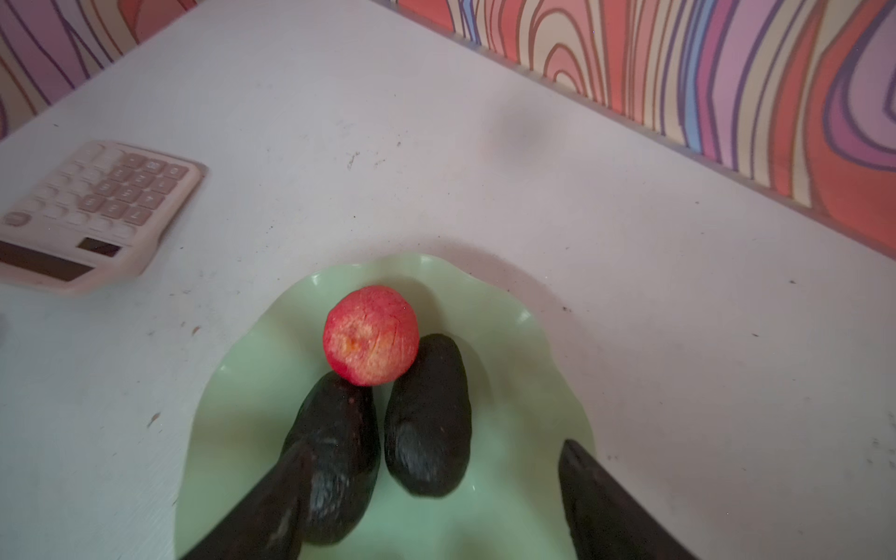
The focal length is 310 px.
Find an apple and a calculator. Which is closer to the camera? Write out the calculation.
Apple: at (370, 335), depth ≈ 18.0 cm
Calculator: at (91, 213), depth ≈ 26.1 cm
Comparison: 18.0 < 26.1
Closer to the camera: apple
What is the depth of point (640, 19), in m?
0.313
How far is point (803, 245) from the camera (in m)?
0.299
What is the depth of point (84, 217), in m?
0.258
